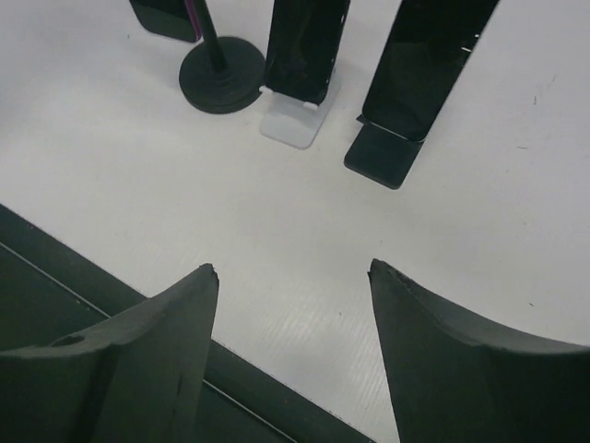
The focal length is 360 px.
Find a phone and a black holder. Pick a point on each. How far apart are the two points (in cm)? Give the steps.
Phone: pixel (306, 27), depth ≈ 33.9 cm
Black holder: pixel (382, 156), depth ≈ 40.1 cm
Difference in the image plane ≈ 14.0 cm
Depth difference = 40.1 - 33.9 = 6.2 cm
Straight-line distance = √(difference in the image plane² + depth difference²) = √(14.0² + 6.2²) = 15.3 cm
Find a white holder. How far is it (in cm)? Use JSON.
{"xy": [291, 122], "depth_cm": 42.4}
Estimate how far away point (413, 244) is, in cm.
37.3
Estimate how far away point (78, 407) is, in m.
0.057
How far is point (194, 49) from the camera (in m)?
0.461
